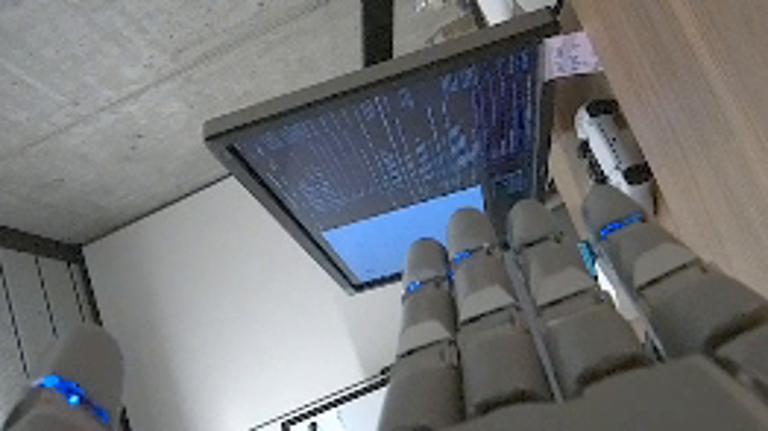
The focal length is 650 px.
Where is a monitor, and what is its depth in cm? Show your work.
Position in the image: (408, 139)
Edge pixels: (270, 211), (548, 116)
Size in the image = sqrt((548 - 270)^2 + (211 - 116)^2) = 294 px
Actual size: about 36.3 cm
Depth = focal length * actual size / size in the image = 650 * 36.3 / 294 = 80.3 cm
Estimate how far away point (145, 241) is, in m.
2.53
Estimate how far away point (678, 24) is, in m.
0.42
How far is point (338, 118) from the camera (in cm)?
68.7
